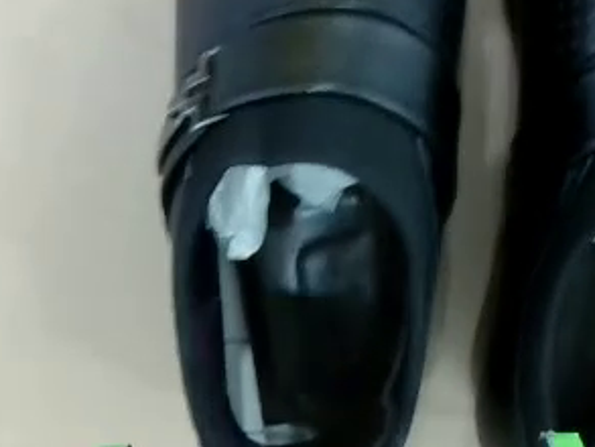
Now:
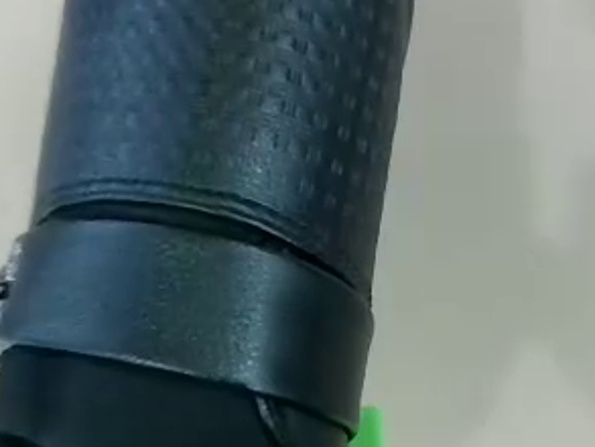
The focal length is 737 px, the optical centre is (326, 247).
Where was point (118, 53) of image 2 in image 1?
moved
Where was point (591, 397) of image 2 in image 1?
out of view
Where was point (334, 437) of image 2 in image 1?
on the gripper
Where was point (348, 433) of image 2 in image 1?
on the gripper
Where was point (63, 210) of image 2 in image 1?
on the gripper
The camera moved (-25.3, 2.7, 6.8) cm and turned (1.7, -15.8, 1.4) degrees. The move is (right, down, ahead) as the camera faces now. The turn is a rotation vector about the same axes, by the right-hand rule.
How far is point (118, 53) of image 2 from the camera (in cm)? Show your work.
In image 1: it moved, so can't triangulate
Depth ≈ 10.9 cm
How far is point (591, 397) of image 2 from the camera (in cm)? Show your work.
In image 1: out of view, so can't triangulate
Depth ≈ 27.4 cm
